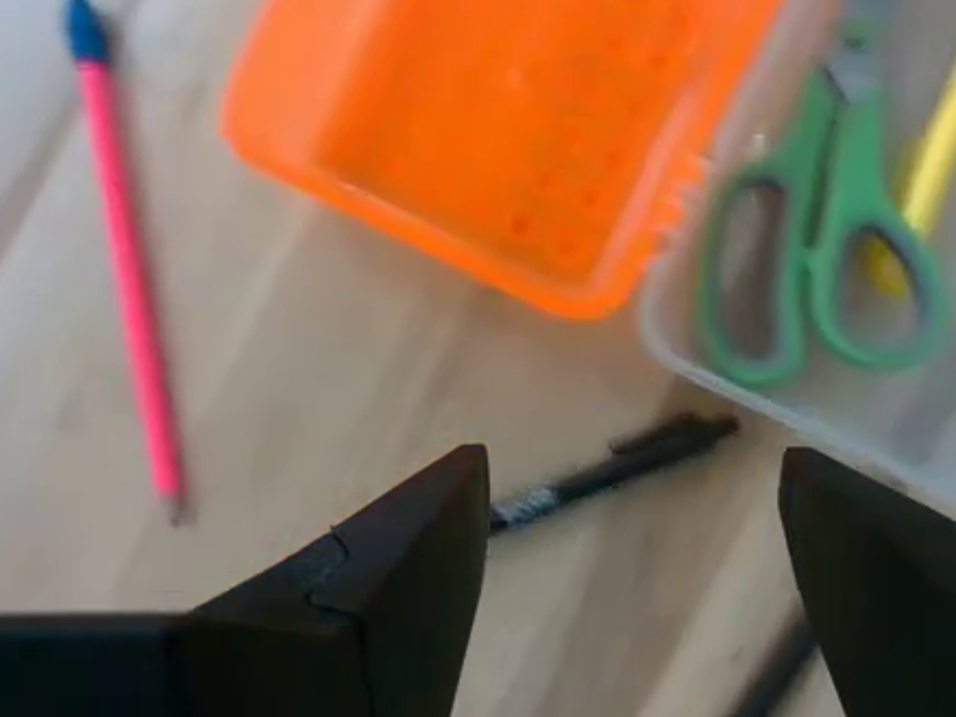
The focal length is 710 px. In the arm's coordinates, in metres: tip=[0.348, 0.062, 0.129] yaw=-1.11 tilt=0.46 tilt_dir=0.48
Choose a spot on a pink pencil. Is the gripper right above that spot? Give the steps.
Pink pencil: at (86, 31)
Where the gripper would land: (619, 462)
Error right in the picture ≈ -0.179 m
Error up in the picture ≈ 0.145 m
Picture right, in the arm's axes = (cos(yaw), sin(yaw)) = (cos(-1.11), sin(-1.11)) = (0.445, -0.896)
Picture up, in the arm's axes = (-sin(yaw), cos(yaw)) = (0.896, 0.445)
Move = error right * picture right + error up * picture up = -0.179 * (0.445, -0.896) + 0.145 * (0.896, 0.445) = (0.050, 0.225) m
Goal = tip + move = (0.348, 0.062) + (0.050, 0.225) = (0.398, 0.287) m
Distance to move = sqrt(0.050^2 + 0.225^2) = 0.230 m
Lined up (within 0.02 m)? 0.230 >= 0.02, so no
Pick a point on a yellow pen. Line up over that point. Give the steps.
Yellow pen: at (937, 158)
Where the gripper would land: (619, 462)
Error right in the picture ≈ 0.101 m
Error up in the picture ≈ 0.096 m
Picture right, in the arm's axes = (cos(yaw), sin(yaw)) = (cos(-1.11), sin(-1.11)) = (0.445, -0.896)
Picture up, in the arm's axes = (-sin(yaw), cos(yaw)) = (0.896, 0.445)
Move = error right * picture right + error up * picture up = 0.101 * (0.445, -0.896) + 0.096 * (0.896, 0.445) = (0.131, -0.048) m
Goal = tip + move = (0.348, 0.062) + (0.131, -0.048) = (0.479, 0.014) m
Distance to move = sqrt(0.131^2 + (-0.048)^2) = 0.140 m
Lined up before moving (within 0.02 m)? 0.140 >= 0.02, so no
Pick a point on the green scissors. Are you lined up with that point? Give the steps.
Green scissors: at (822, 168)
Where the gripper would land: (619, 462)
Error right in the picture ≈ 0.065 m
Error up in the picture ≈ 0.092 m
Picture right, in the arm's axes = (cos(yaw), sin(yaw)) = (cos(-1.11), sin(-1.11)) = (0.445, -0.896)
Picture up, in the arm's axes = (-sin(yaw), cos(yaw)) = (0.896, 0.445)
Move = error right * picture right + error up * picture up = 0.065 * (0.445, -0.896) + 0.092 * (0.896, 0.445) = (0.111, -0.017) m
Goal = tip + move = (0.348, 0.062) + (0.111, -0.017) = (0.459, 0.045) m
Distance to move = sqrt(0.111^2 + (-0.017)^2) = 0.112 m
Lined up (within 0.02 m)? 0.112 >= 0.02, so no
